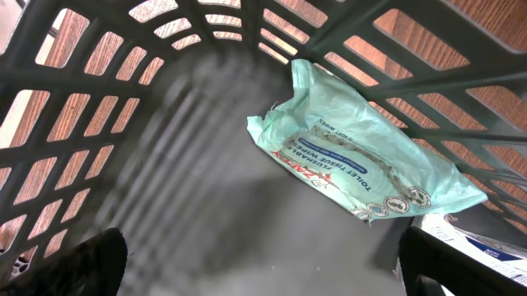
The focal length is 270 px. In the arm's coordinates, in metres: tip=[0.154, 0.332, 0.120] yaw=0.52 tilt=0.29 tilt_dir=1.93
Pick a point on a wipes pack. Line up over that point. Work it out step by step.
Wipes pack: at (354, 156)
Going straight down, the gripper lands at: (256, 170)
Offset right in the image ~ 0.055 m
Offset up in the image ~ 0.019 m
Image right, in the arm's axes = (cos(yaw), sin(yaw)) = (cos(0.52), sin(0.52)) = (0.868, 0.497)
Image up, in the arm's axes = (-sin(yaw), cos(yaw)) = (-0.497, 0.868)
Move = offset right * image right + offset up * image up = 0.055 * (0.868, 0.497) + 0.019 * (-0.497, 0.868) = (0.038, 0.044) m
Goal = tip + move = (0.154, 0.332) + (0.038, 0.044) = (0.192, 0.376) m
Length of the move = sqrt(0.038**2 + 0.044**2) = 0.058 m
Lined up already (within 0.02 m)? 0.058 >= 0.02, so no
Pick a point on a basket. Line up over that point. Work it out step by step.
Basket: at (100, 123)
Going straight down, the gripper lands at: (256, 170)
Offset right in the image ~ -0.084 m
Offset up in the image ~ 0.038 m
Image right, in the arm's axes = (cos(yaw), sin(yaw)) = (cos(0.52), sin(0.52)) = (0.868, 0.497)
Image up, in the arm's axes = (-sin(yaw), cos(yaw)) = (-0.497, 0.868)
Move = offset right * image right + offset up * image up = -0.084 * (0.868, 0.497) + 0.038 * (-0.497, 0.868) = (-0.092, -0.009) m
Goal = tip + move = (0.154, 0.332) + (-0.092, -0.009) = (0.062, 0.323) m
Length of the move = sqrt((-0.092)**2 + (-0.009)**2) = 0.092 m
Lined up already (within 0.02 m)? 0.092 >= 0.02, so no
